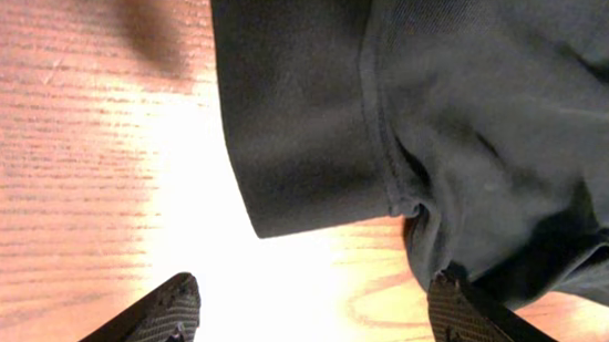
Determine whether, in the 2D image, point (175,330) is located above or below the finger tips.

below

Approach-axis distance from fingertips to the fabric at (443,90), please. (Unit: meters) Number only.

0.085

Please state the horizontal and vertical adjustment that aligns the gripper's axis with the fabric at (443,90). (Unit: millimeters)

right: 57, up: 32

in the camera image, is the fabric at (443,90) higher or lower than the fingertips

higher

